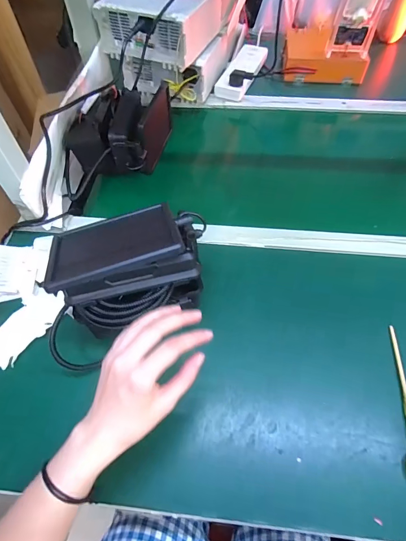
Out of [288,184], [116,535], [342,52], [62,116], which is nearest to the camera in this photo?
[116,535]

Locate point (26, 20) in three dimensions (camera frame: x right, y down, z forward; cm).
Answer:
(-88.2, -124.9, 163.2)

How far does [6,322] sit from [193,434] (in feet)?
1.084

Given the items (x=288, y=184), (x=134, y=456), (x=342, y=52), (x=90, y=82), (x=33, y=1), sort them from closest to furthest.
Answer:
1. (x=134, y=456)
2. (x=90, y=82)
3. (x=342, y=52)
4. (x=288, y=184)
5. (x=33, y=1)

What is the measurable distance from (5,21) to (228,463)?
73.14 inches

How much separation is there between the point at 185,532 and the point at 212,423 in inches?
9.58

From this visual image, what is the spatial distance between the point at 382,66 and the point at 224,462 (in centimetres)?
120.0

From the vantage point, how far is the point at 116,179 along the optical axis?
73.0 centimetres

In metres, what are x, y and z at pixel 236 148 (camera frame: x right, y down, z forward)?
(0.117, -0.420, 1.125)

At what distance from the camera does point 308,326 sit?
0.514m

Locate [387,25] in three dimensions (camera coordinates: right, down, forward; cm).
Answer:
(52.9, -70.4, 95.0)

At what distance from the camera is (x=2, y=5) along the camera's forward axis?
135.5 centimetres

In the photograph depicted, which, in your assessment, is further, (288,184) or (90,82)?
(288,184)

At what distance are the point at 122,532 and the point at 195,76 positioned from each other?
0.923m

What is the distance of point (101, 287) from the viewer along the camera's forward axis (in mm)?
390

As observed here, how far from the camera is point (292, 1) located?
104.8 centimetres

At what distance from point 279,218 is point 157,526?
3.219 feet

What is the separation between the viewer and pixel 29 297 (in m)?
0.505

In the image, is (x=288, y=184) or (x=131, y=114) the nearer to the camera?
(x=131, y=114)

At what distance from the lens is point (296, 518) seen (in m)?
0.370

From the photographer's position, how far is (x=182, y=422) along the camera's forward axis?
0.420 metres

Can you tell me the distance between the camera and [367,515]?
370mm

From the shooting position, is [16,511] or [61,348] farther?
[61,348]
